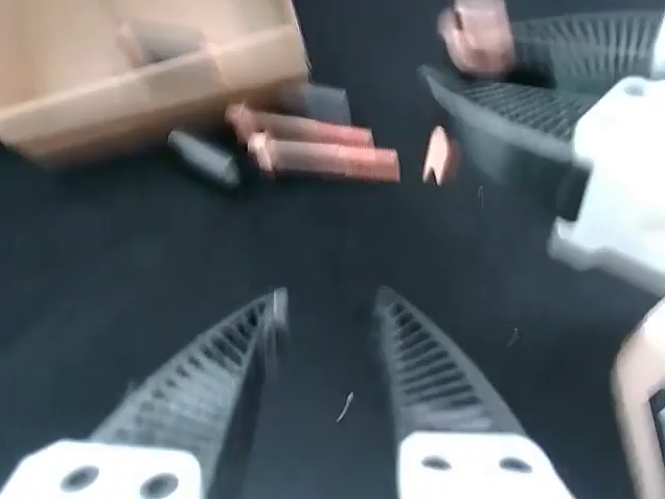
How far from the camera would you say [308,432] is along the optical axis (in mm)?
221

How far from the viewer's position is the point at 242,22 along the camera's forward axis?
0.280 metres

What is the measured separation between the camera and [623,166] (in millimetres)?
127

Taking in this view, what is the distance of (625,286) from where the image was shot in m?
0.243

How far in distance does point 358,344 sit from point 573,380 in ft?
0.338

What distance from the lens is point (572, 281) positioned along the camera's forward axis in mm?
244

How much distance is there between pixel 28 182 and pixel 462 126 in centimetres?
23.0

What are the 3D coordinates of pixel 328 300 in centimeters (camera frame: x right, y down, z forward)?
(-0.2, 2.6, 23.9)

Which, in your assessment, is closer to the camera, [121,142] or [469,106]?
[469,106]

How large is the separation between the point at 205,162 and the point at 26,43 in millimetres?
131

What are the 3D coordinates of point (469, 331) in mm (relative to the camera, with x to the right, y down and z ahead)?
(68, 40, 237)

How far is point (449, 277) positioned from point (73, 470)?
0.656 ft

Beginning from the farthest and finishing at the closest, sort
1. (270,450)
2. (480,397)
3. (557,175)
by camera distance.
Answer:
(270,450) > (557,175) > (480,397)

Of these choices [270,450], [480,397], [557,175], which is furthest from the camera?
[270,450]

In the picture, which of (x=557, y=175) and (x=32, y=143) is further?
(x=32, y=143)

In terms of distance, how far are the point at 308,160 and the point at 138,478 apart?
0.673 feet

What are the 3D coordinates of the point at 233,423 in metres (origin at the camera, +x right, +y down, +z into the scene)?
(-0.018, 0.032, 0.088)

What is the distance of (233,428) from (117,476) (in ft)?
0.073

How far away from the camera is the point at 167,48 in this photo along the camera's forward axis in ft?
0.885

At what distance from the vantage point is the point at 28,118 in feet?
0.795

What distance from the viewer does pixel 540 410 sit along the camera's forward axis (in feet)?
0.741

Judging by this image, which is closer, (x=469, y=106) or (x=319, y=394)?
(x=469, y=106)

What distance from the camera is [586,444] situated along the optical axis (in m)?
0.222
